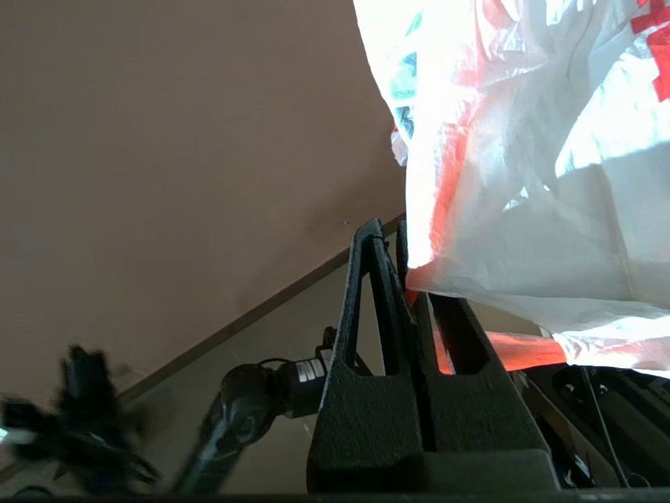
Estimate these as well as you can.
What depth does the camera see the point at 122,263 at? Answer in a sentence.

The point at 122,263 appears at a camera distance of 759 mm.

Out of the point at 258,344 and the point at 608,437, which one is the farther away? Answer in a sentence.

Seen from the camera, of the point at 258,344 and the point at 608,437 the further one is the point at 258,344.

What's the camera depth reading for the point at 97,299? Answer in a sentence.

Seen from the camera, the point at 97,299 lies at a depth of 777 mm.

